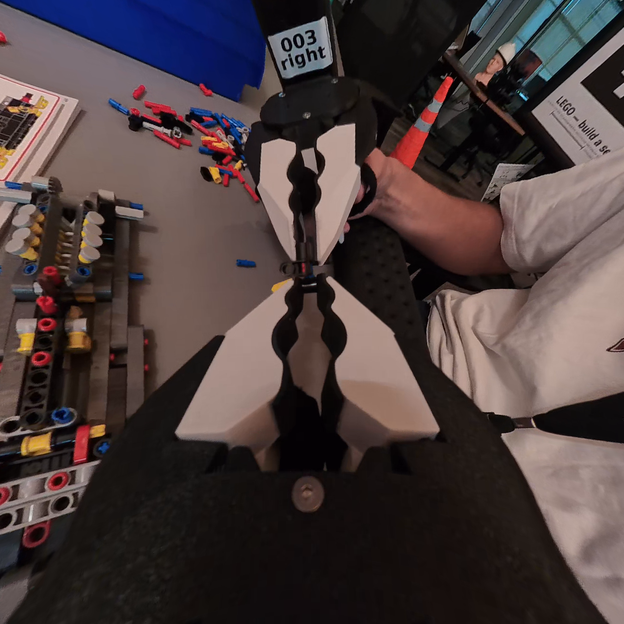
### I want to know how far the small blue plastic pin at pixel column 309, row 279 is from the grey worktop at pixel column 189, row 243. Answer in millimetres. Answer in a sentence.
In the real scene, the small blue plastic pin at pixel column 309, row 279 and the grey worktop at pixel column 189, row 243 are separated by 129 millimetres, point to point.

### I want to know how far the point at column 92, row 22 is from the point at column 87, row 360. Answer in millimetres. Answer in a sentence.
In the real scene, the point at column 92, row 22 and the point at column 87, row 360 are separated by 350 millimetres, point to point.

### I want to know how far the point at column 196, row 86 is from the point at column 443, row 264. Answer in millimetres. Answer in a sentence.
In the real scene, the point at column 196, row 86 and the point at column 443, row 264 are separated by 392 millimetres, point to point.

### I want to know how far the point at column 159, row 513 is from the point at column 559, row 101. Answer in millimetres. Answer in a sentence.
In the real scene, the point at column 159, row 513 and the point at column 559, row 101 are separated by 814 millimetres, point to point.

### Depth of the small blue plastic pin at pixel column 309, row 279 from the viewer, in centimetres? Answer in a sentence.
The small blue plastic pin at pixel column 309, row 279 is at a depth of 13.8 centimetres.

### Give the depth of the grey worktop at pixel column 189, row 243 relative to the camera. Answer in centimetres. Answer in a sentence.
Along the camera's viewing axis, the grey worktop at pixel column 189, row 243 is 21.2 centimetres out.

